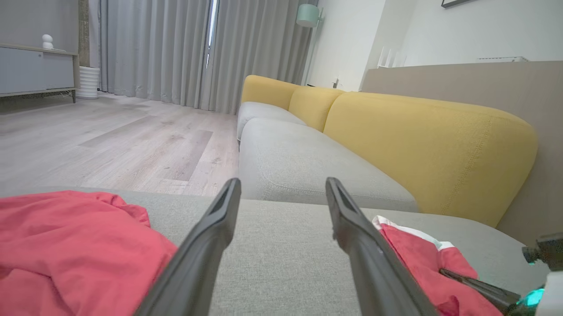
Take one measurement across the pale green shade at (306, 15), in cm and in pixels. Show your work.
Real size: about 30.4 cm
Edge pixels: (297, 14), (320, 17)
Size in pixels = sqrt((320 - 297)^2 + (17 - 14)^2) = 23 px
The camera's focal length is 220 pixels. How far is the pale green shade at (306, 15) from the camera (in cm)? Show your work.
Distance from the camera = focal length * real size / size in pixels = 220 * 30.4 / 23 = 290.8 cm
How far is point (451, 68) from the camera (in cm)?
105.1
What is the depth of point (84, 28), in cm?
220.9
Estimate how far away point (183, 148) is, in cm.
161.1
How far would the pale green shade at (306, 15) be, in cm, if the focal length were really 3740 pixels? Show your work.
Distance from the camera = focal length * real size / size in pixels = 3740 * 30.4 / 23 = 4943.3 cm
